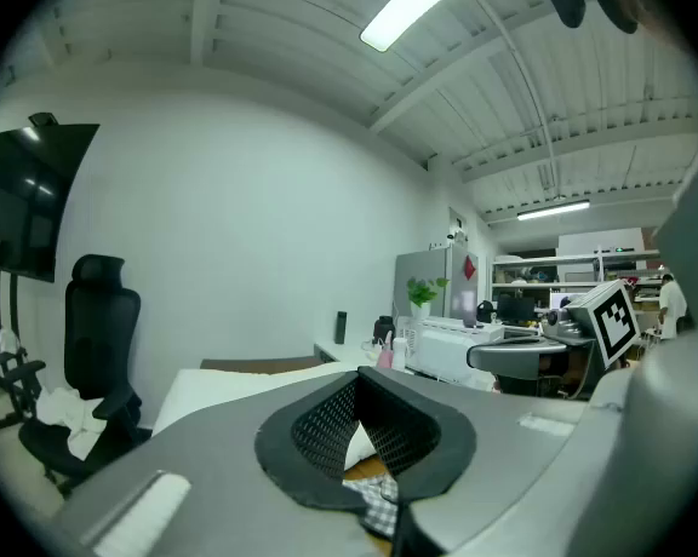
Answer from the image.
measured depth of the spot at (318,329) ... 121.0cm.
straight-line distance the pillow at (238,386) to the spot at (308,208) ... 109.4cm.
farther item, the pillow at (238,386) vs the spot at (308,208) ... The spot at (308,208).
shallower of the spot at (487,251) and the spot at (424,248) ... The spot at (424,248).
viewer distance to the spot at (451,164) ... 189.5cm.
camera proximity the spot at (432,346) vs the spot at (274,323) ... The spot at (432,346).
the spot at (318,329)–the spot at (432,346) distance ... 75.3cm.
